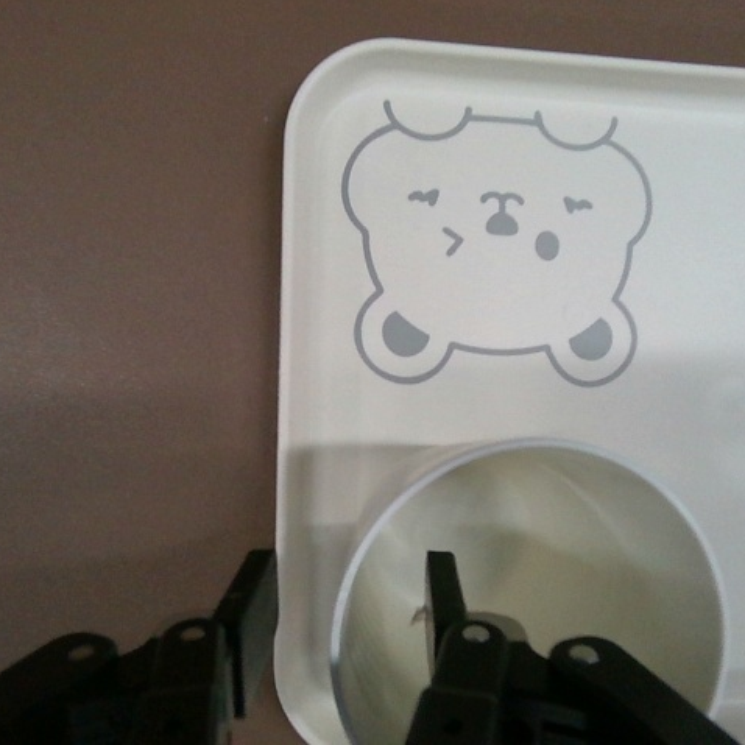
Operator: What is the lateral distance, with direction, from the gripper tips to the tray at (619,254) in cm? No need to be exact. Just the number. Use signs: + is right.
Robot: 9
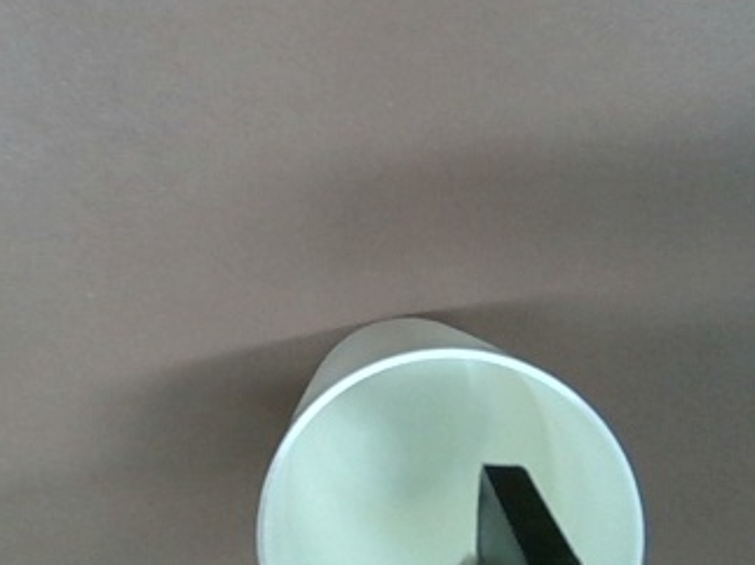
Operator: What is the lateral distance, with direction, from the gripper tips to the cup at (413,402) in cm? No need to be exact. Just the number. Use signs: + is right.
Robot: 5
